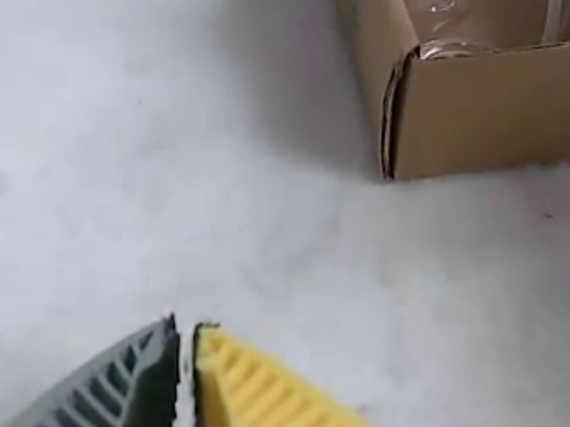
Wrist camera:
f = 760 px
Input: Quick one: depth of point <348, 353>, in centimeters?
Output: ~18.9 cm
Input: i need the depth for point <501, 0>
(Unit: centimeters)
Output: ~24.3 cm
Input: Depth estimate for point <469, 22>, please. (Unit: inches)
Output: ~9.4 in
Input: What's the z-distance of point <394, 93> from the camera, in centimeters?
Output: ~18.3 cm
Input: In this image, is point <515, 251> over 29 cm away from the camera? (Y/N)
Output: N
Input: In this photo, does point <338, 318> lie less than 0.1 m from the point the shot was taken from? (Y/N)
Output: N
